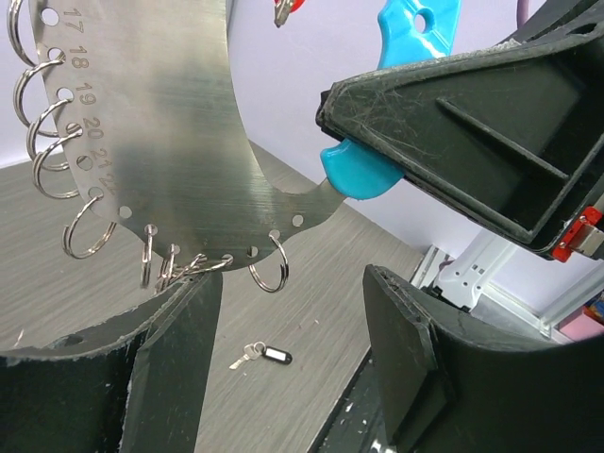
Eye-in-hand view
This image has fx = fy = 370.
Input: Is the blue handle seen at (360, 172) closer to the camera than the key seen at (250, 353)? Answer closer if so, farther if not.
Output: Closer
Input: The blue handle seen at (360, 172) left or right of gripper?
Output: Right
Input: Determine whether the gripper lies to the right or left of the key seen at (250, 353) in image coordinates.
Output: Right
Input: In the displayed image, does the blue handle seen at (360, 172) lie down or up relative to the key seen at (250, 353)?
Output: Up
